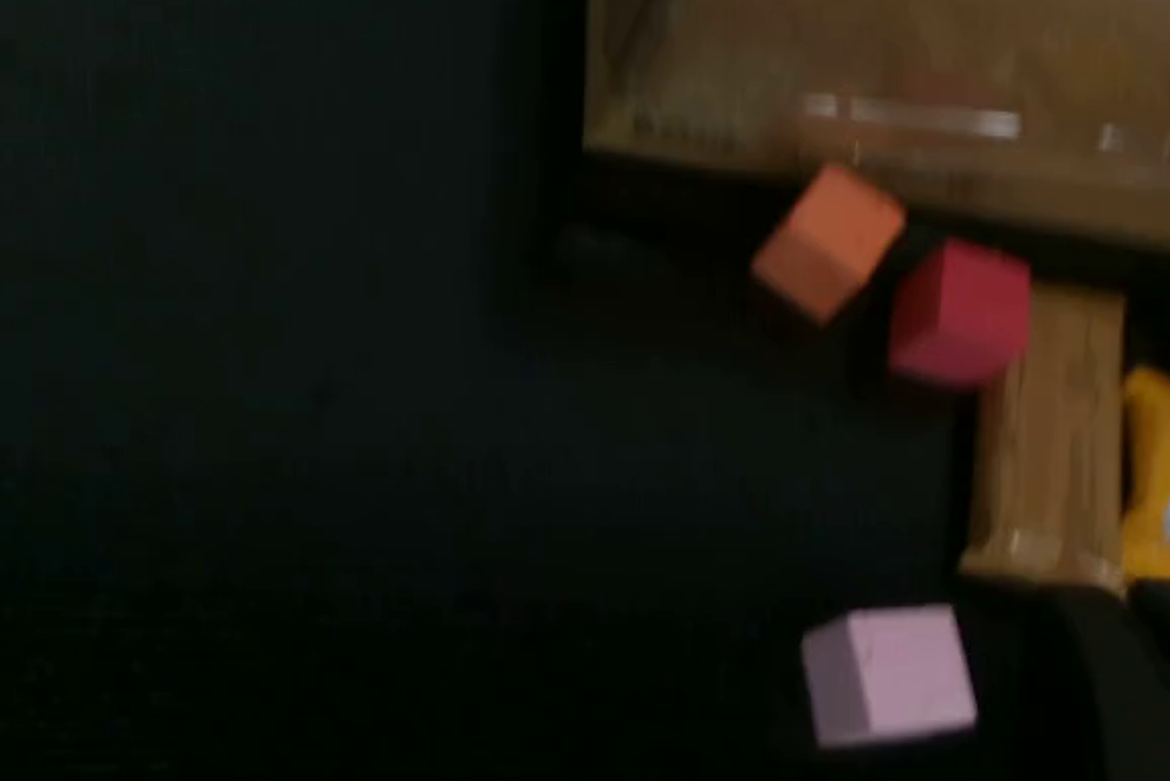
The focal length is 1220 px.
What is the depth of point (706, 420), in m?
0.419
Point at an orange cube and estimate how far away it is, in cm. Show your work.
Location: (818, 260)
Opposite edges: (789, 298), (873, 186)
Span in pixels = √((873 - 789)² + (298 - 186)²) = 140 px
Physical span ≈ 5.0 cm
Depth = focal length · physical span / span in pixels = 1220 · 5.0 / 140 = 43.6 cm
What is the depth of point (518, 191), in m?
0.433
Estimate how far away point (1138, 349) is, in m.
0.510
